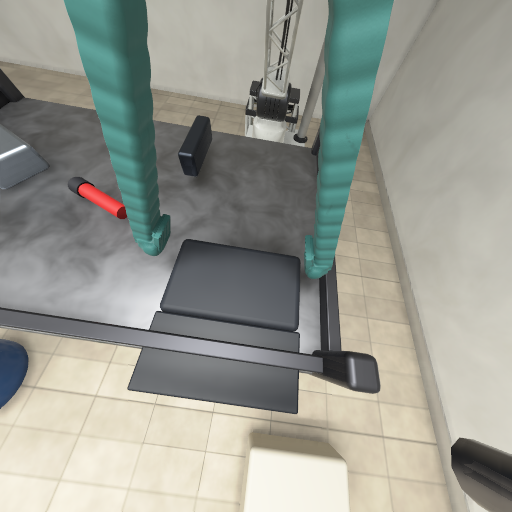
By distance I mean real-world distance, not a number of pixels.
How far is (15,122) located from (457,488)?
2099 millimetres

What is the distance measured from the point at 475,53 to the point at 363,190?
93.7 cm

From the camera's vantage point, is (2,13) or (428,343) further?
(2,13)

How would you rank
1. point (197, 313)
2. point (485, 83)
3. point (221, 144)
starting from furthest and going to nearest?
point (485, 83) > point (221, 144) > point (197, 313)

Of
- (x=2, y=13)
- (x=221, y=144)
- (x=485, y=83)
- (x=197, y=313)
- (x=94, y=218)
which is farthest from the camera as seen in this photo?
(x=2, y=13)

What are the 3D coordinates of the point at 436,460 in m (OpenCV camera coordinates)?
(0.923, 1.046, 0.947)

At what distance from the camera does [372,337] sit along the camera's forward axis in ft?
3.90

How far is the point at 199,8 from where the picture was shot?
165.9cm

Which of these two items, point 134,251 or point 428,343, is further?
point 428,343

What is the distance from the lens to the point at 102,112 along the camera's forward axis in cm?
11.0

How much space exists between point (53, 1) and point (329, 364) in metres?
3.55

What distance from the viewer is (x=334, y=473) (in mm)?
759

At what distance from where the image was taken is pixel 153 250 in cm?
23.2

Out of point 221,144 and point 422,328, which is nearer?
point 221,144

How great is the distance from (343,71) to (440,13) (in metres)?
2.62

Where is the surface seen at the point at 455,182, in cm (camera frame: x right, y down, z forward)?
(119.4, -44.0, 110.8)

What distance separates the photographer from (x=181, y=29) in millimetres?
1786

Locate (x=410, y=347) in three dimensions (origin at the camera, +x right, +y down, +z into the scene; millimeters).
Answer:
(987, 584, 1182)

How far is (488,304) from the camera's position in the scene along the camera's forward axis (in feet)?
2.85

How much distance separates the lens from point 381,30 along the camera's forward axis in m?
0.07

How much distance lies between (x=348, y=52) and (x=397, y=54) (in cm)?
278.1

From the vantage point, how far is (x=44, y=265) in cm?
29.4

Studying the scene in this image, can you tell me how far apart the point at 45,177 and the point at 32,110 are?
0.839 ft
